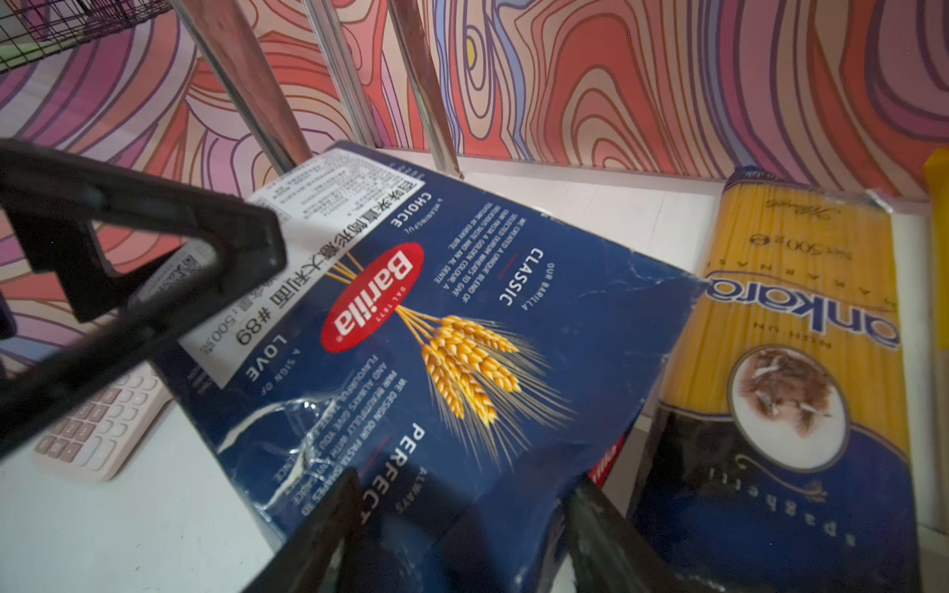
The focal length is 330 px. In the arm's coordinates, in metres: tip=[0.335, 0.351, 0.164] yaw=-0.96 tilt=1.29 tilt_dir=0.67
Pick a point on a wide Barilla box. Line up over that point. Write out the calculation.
Wide Barilla box: pixel (446, 355)
Spot straight below the gripper: (461, 485)
Gap right in the image ≈ -0.004 m
Gap up in the image ≈ 0.038 m
Image right, in the arm's axes = (cos(yaw), sin(yaw)) = (cos(-0.96), sin(-0.96)) = (0.574, -0.819)
Image up, in the arm's axes = (-sin(yaw), cos(yaw)) = (0.819, 0.574)
Move = gap right × image right + gap up × image up = -0.004 × (0.574, -0.819) + 0.038 × (0.819, 0.574) = (0.029, 0.025) m
Goal = tip + move = (0.335, 0.351) + (0.029, 0.025) = (0.364, 0.376) m
Distance to move = √(0.029² + 0.025²) = 0.038 m
Lined up before the move (within 0.02 m)? 0.038 ≥ 0.02, so no
